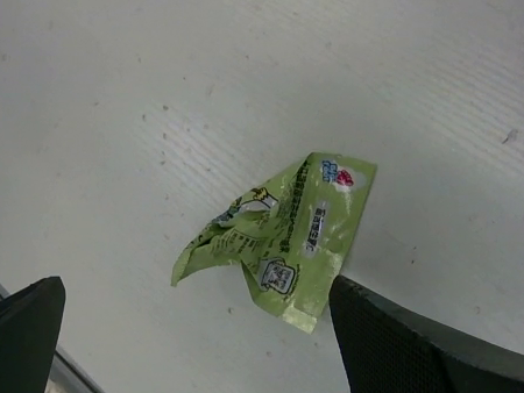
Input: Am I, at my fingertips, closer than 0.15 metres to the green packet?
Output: Yes.
